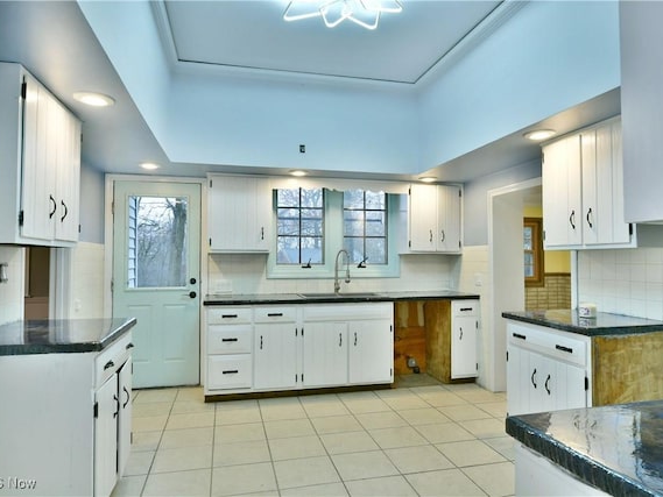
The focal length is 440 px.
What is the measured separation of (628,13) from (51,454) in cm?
252

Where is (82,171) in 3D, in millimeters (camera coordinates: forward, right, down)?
(3672, -2061, -637)

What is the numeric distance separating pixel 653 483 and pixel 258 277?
3925 millimetres

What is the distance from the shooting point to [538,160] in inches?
139

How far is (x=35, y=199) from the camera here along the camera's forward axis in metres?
2.07

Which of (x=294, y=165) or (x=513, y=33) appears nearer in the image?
(x=513, y=33)

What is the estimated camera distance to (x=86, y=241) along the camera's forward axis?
3712 millimetres

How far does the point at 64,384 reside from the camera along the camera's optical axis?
72.7 inches

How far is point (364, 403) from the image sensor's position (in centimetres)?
377

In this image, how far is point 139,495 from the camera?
231 cm

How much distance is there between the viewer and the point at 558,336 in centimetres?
260

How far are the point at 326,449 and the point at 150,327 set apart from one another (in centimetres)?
228

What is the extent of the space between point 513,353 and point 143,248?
3.43 meters

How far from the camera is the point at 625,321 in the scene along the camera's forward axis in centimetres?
255

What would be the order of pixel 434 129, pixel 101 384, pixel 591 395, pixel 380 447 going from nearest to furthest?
pixel 101 384 → pixel 591 395 → pixel 380 447 → pixel 434 129

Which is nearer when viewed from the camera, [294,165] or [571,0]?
[571,0]

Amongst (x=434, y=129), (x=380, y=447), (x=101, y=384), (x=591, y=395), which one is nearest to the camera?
(x=101, y=384)

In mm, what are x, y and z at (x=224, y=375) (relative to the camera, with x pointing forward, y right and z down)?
(3793, -923, 1096)

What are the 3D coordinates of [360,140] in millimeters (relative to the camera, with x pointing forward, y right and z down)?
(4037, 272, -1004)

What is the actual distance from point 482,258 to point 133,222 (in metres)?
3.41

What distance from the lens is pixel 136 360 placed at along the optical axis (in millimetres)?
4183

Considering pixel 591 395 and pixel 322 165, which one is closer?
pixel 591 395

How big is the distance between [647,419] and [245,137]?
345 centimetres
